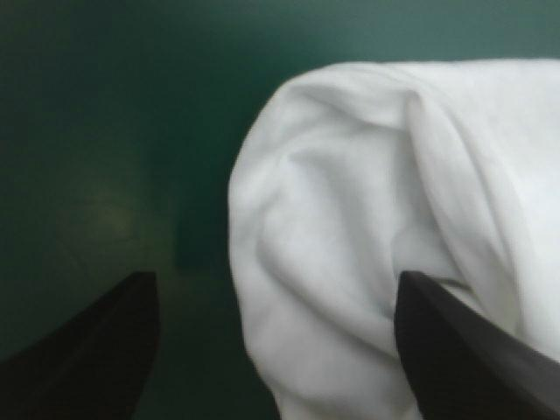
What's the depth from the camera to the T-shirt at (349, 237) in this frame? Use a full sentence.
The z-distance from the camera to the T-shirt at (349, 237) is 12.5 cm.
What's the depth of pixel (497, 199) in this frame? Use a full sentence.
The z-distance from the camera to pixel (497, 199) is 11.5 cm.
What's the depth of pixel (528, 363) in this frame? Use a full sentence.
The z-distance from the camera to pixel (528, 363) is 7.4 cm.
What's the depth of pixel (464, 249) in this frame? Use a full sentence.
The z-distance from the camera to pixel (464, 249) is 11.8 cm.
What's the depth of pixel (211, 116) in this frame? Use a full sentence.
The z-distance from the camera to pixel (211, 116) is 12.9 cm.
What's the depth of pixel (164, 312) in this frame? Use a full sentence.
The z-distance from the camera to pixel (164, 312) is 15.1 cm.
